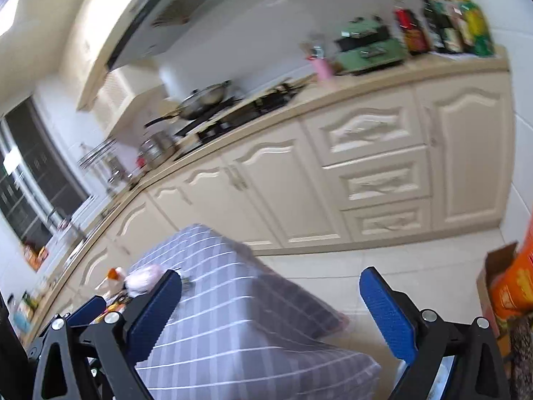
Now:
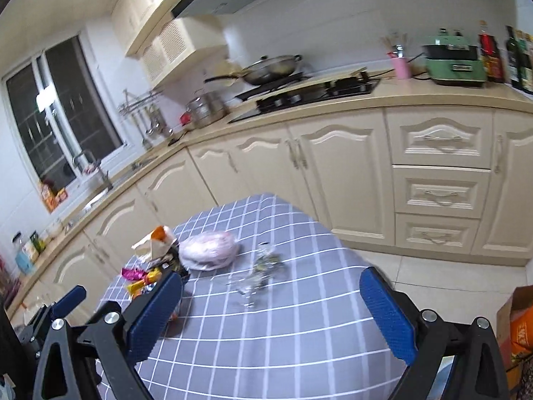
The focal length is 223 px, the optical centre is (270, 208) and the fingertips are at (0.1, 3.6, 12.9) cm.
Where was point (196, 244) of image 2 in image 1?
[134, 278]
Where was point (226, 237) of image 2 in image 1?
[154, 268]
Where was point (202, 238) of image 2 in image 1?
[139, 271]
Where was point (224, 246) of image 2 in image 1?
[152, 275]
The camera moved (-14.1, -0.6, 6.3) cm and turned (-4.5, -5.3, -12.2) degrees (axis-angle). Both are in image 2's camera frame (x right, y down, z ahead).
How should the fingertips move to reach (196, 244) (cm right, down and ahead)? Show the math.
Match in image 1: (134, 278)
Lens distortion: too large to triangulate
Depth ≈ 35.2 cm
Right of the camera ≈ -12.4 cm
Down from the camera ≈ 6.0 cm
From the fingertips = (right, down, depth) - fingertips = (-12.4, 6.0, 35.2) - (0.1, 3.6, 12.9) = (-12.5, 2.4, 22.3) cm
Is that point where the fingertips would close? no
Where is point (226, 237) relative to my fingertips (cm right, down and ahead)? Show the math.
Match in image 1: (154, 268)
Lens distortion: too large to triangulate
Depth ≈ 34.8 cm
Right of the camera ≈ -7.1 cm
Down from the camera ≈ 4.6 cm
From the fingertips = (right, down, depth) - fingertips = (-7.1, 4.6, 34.8) - (0.1, 3.6, 12.9) = (-7.2, 1.0, 21.9) cm
Is that point where the fingertips would close? no
